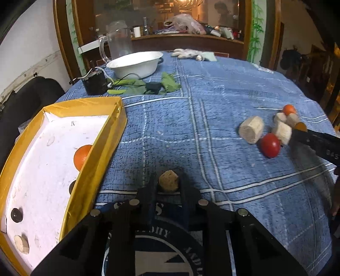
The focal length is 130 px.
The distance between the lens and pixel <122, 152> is 0.16 metres.
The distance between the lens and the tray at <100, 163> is 0.12 metres.
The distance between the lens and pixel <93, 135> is 0.18 metres.
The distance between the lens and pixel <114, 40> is 0.30 metres.
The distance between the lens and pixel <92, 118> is 0.20 metres.
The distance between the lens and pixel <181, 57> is 0.40 metres.
